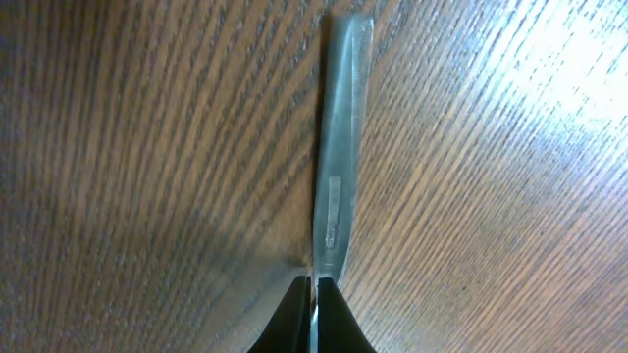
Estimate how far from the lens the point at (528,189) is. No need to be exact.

9 centimetres

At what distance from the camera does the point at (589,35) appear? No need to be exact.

8 centimetres

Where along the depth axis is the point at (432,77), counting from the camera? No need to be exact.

8 centimetres

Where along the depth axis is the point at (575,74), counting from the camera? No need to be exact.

8 centimetres

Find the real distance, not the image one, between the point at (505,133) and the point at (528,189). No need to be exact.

2 centimetres

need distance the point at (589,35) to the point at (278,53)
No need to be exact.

8 centimetres

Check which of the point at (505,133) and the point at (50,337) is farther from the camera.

the point at (50,337)

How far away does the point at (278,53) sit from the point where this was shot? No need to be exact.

8 centimetres

